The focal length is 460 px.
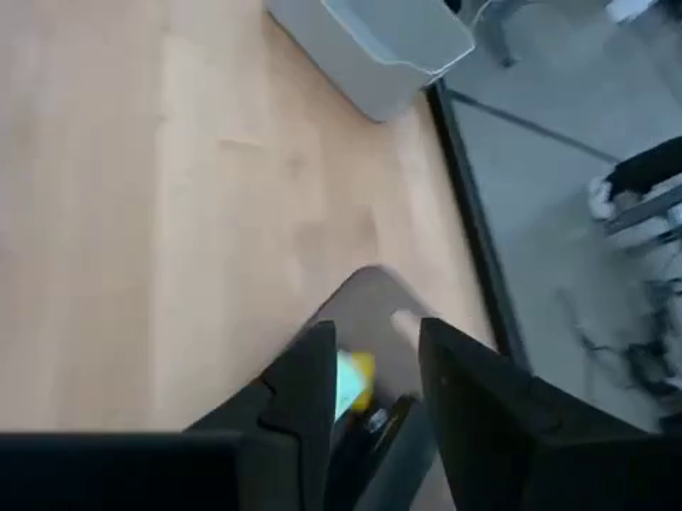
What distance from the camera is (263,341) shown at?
31.2cm

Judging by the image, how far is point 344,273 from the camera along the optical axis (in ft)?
1.225

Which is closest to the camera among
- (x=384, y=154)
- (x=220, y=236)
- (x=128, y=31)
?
(x=220, y=236)

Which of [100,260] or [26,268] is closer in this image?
[26,268]

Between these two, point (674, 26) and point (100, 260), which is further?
point (674, 26)

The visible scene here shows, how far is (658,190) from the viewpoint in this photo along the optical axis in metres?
2.256

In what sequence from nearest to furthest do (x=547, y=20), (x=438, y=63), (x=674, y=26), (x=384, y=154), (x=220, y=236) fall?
(x=220, y=236), (x=384, y=154), (x=438, y=63), (x=547, y=20), (x=674, y=26)

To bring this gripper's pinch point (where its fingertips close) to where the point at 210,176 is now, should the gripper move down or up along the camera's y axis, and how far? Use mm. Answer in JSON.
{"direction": "up", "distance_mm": 79}

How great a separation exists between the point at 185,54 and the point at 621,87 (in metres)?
4.193

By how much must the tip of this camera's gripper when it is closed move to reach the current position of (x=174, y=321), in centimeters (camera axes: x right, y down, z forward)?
(-11.3, 2.2, 17.7)

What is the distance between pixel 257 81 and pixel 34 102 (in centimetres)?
18.3

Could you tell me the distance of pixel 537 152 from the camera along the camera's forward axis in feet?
8.219

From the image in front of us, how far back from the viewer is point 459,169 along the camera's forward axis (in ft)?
1.631

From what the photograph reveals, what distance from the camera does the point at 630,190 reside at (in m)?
2.316

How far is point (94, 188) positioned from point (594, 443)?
319 mm

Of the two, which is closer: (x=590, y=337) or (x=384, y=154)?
(x=384, y=154)

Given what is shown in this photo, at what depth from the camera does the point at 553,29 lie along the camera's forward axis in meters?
3.478

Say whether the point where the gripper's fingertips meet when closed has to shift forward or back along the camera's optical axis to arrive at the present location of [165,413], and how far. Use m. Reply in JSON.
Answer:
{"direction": "forward", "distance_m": 0.151}

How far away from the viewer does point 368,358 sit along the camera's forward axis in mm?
299

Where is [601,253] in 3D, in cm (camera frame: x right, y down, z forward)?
(131.6, -1.1, 234.0)

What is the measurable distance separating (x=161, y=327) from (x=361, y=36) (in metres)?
0.410

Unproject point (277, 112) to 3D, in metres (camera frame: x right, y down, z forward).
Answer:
(-0.057, -0.128, 0.413)

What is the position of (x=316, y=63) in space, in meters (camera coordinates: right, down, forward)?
(-0.026, -0.195, 0.467)

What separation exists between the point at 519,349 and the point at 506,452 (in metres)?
0.384

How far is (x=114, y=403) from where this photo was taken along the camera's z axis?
0.250m

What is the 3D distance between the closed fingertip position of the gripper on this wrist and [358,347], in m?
0.193

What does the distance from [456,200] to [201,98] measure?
10.75 inches
